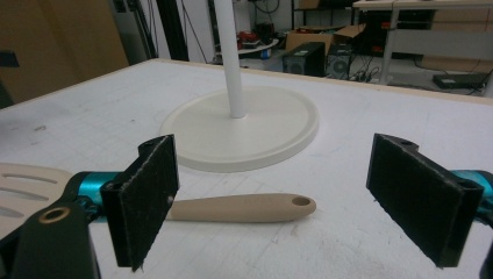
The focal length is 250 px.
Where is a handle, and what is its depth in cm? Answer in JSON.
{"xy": [261, 207], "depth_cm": 19.5}
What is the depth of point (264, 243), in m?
0.185
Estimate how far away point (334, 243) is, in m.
0.179
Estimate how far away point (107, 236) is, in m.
0.205
